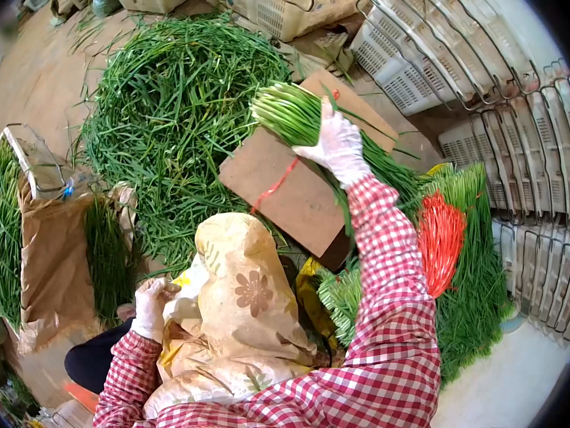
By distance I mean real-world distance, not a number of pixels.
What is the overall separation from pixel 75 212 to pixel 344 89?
2.743 feet

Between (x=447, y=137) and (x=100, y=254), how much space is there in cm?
149.8

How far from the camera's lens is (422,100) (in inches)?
24.94

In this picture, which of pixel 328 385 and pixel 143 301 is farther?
pixel 143 301

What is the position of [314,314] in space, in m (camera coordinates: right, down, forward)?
(0.109, 0.361, 0.723)

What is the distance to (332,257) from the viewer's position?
0.601m

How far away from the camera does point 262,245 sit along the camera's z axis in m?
0.319

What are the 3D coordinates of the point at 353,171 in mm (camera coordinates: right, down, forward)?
(109, -67, 333)

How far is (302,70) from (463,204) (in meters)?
0.752

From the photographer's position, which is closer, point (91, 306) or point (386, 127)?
point (386, 127)

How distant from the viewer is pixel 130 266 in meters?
0.620

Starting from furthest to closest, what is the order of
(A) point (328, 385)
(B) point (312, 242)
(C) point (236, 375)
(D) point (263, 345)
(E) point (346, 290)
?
(E) point (346, 290), (B) point (312, 242), (D) point (263, 345), (C) point (236, 375), (A) point (328, 385)

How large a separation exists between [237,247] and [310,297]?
51.9 centimetres

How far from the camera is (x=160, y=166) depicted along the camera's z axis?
0.517m

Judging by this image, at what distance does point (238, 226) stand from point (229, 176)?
0.491 feet

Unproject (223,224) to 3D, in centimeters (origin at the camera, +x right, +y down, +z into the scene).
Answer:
(-8.9, 1.5, 30.8)

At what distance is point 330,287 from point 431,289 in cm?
30.8

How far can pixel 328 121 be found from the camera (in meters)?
0.350

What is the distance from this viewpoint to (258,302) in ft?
0.881

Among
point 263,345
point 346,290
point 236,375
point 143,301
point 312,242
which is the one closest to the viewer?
point 236,375

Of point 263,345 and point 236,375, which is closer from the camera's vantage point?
point 236,375

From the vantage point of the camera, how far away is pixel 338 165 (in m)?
0.345

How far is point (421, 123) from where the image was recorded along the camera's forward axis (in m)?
0.903
